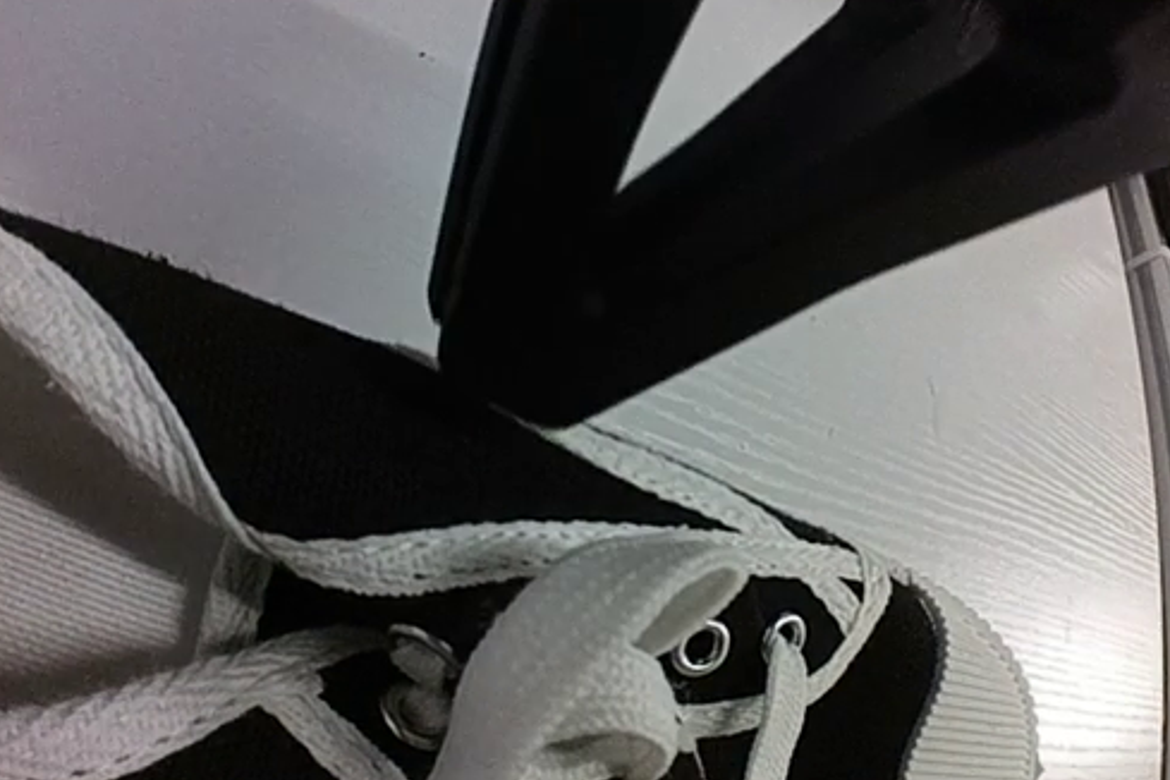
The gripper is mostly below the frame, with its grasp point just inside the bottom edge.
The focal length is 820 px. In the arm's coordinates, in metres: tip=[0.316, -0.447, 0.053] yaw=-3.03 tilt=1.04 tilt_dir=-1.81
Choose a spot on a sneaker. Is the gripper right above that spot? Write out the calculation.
Sneaker: pixel (446, 728)
Spot straight below the gripper: (492, 747)
Error right in the image ≈ -0.027 m
Error up in the image ≈ 0.003 m
Image right, in the arm's axes = (cos(yaw), sin(yaw)) = (cos(-3.03), sin(-3.03)) = (-0.994, -0.111)
Image up, in the arm's axes = (-sin(yaw), cos(yaw)) = (0.111, -0.994)
Move = error right × image right + error up × image up = -0.027 × (-0.994, -0.111) + 0.003 × (0.111, -0.994) = (0.027, 0.000) m
Target = tip + move = (0.316, -0.447) + (0.027, 0.000) = (0.343, -0.447) m
Distance to move = √(0.027² + 0.000²) = 0.027 m
Lined up (within 0.02 m)? 0.027 ≥ 0.02, so no
